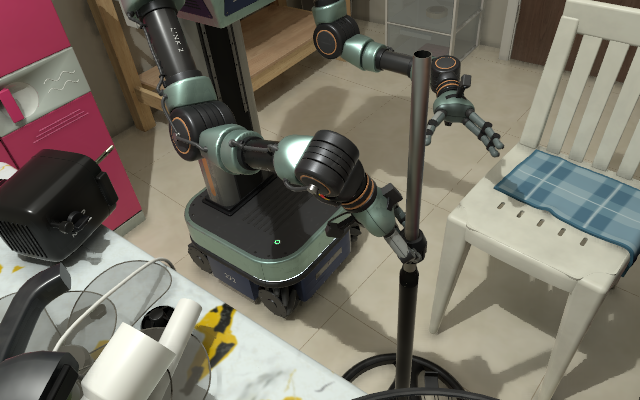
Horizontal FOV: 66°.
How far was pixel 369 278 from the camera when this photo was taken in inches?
64.24

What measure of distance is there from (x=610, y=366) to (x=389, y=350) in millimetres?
591

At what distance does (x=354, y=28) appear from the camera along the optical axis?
50.66 inches

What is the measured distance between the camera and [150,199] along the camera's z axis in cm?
202.6

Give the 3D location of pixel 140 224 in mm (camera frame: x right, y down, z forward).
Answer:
(-693, 95, 1918)

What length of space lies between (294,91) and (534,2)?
125.2 cm

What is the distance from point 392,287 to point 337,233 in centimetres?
88.5

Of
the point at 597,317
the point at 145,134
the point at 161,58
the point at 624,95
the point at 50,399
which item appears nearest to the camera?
the point at 50,399

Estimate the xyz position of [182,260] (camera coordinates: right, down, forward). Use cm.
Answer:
(-48.7, 21.4, 175.9)

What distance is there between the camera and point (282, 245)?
143.0cm

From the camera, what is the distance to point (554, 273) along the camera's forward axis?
105.7cm

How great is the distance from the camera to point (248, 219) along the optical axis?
1523 mm

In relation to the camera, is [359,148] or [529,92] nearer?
[359,148]

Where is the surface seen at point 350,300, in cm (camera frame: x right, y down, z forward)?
(9.7, 31.8, 157.2)

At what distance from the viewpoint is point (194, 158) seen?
33.89 inches

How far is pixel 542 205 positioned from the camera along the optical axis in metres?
1.19

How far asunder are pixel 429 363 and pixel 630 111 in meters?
0.81

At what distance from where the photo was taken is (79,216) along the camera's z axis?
29.13 inches

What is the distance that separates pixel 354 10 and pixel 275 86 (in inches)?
37.32

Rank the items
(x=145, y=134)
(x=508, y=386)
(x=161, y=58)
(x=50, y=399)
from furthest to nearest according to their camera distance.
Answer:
(x=145, y=134), (x=508, y=386), (x=161, y=58), (x=50, y=399)

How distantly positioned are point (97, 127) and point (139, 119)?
0.77m

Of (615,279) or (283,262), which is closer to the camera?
(615,279)
